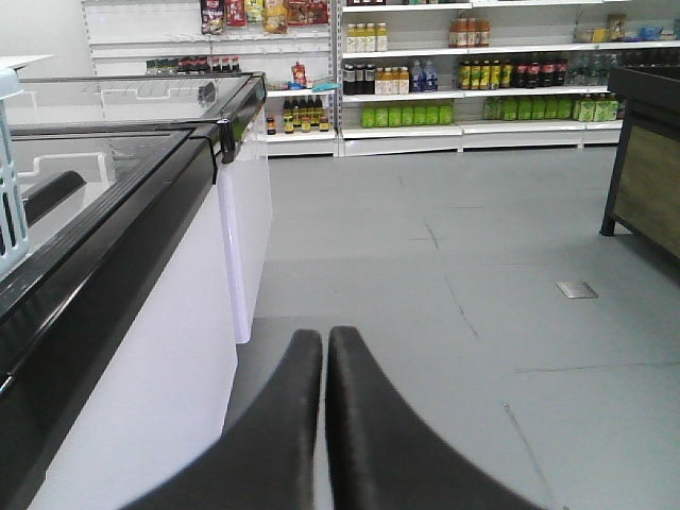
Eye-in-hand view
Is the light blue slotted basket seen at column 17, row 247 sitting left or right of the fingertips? Left
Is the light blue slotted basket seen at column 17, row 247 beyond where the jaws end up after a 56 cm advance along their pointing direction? No
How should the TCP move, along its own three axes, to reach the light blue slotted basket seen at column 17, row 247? 24.2 cm to the left, 9.5 cm down, 29.0 cm forward
